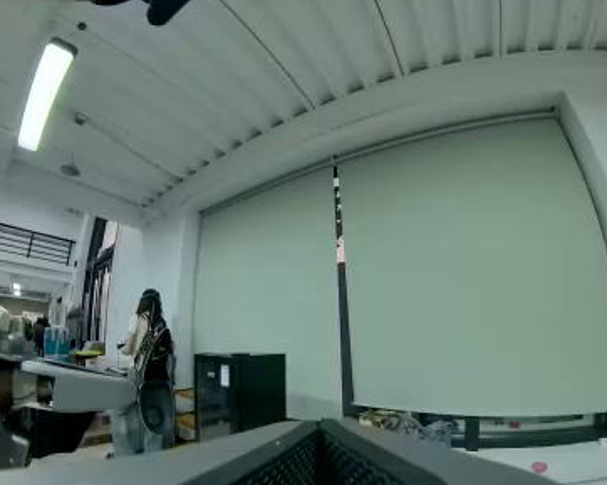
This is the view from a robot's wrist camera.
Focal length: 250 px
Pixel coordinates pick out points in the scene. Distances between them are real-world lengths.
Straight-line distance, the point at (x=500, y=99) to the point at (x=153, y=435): 143.0 inches.
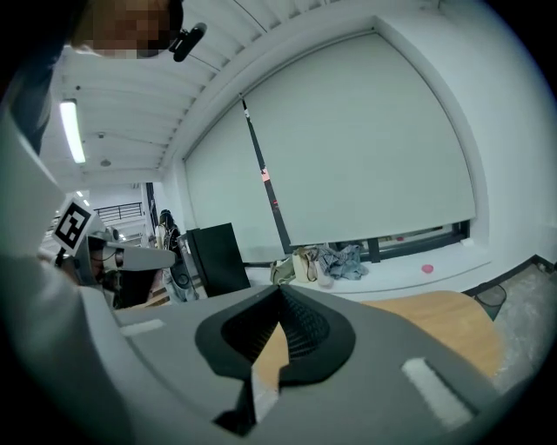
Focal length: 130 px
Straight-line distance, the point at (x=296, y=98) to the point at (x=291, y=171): 27.8 inches.
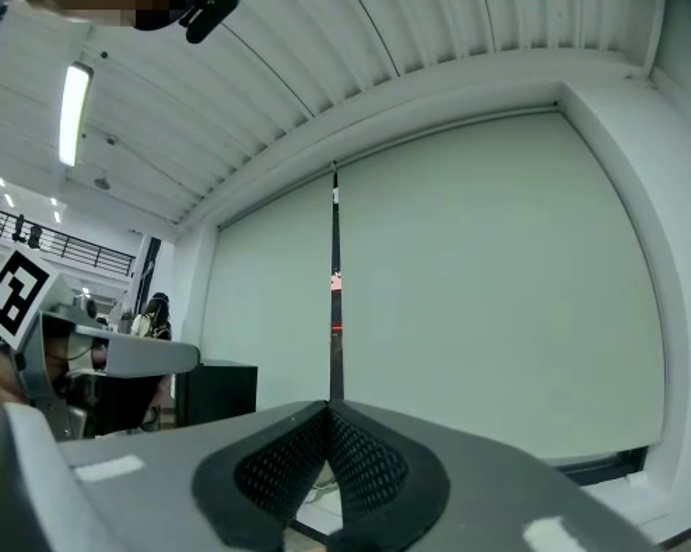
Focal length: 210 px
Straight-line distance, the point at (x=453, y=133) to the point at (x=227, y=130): 69.7 inches.
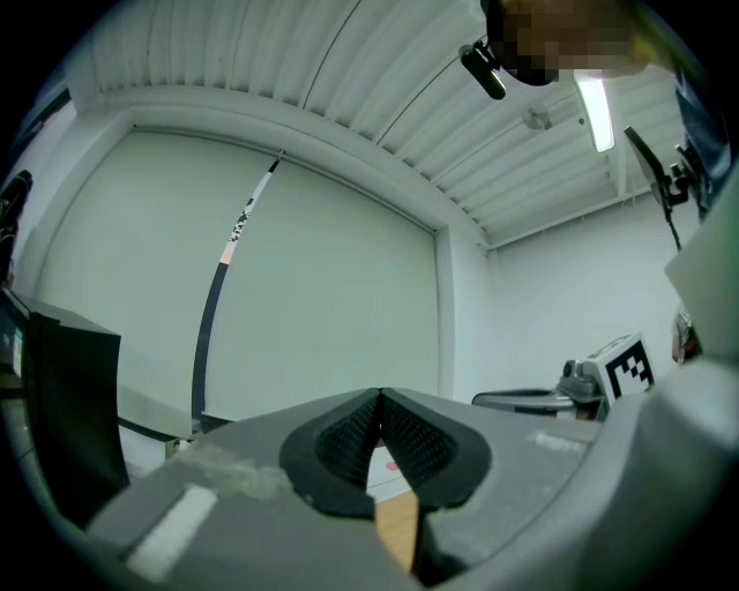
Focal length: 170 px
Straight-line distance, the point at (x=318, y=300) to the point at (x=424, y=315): 35.2 inches.
